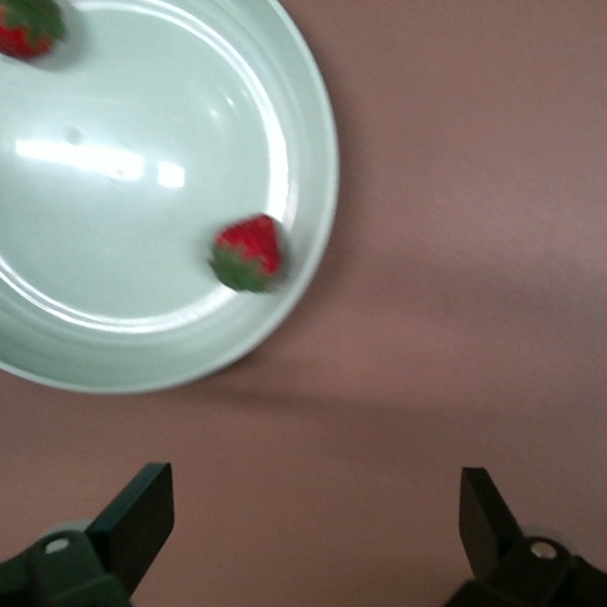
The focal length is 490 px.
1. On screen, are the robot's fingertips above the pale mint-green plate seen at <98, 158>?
No.
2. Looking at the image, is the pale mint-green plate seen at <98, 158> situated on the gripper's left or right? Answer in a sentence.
Measured against the claw, the pale mint-green plate lies left.
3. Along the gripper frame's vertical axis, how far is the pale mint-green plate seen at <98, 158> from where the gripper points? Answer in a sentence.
The gripper's vertical error to the pale mint-green plate seen at <98, 158>, expressed in its own frame, is 12.5 cm up.
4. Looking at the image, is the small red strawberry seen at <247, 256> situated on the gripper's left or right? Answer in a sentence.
Measured against the claw, the small red strawberry seen at <247, 256> lies left.
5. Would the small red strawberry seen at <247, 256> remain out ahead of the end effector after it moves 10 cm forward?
No
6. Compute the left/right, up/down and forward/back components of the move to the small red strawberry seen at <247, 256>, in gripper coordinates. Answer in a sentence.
Measured from the fingertips in the gripper's frame, the small red strawberry seen at <247, 256> lies 3.3 cm left, 8.1 cm up and 5.2 cm forward.
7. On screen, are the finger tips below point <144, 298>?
Yes.
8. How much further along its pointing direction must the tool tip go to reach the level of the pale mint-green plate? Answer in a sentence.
For the fingertips to be even with the pale mint-green plate, the arm must advance 6.9 cm.
